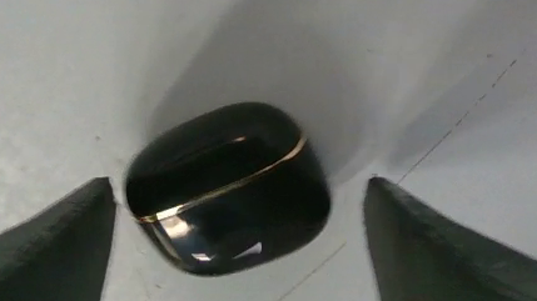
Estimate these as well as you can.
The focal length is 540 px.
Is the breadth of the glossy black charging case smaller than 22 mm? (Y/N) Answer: N.
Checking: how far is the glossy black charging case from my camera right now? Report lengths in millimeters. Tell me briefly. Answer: Maybe 130 mm.
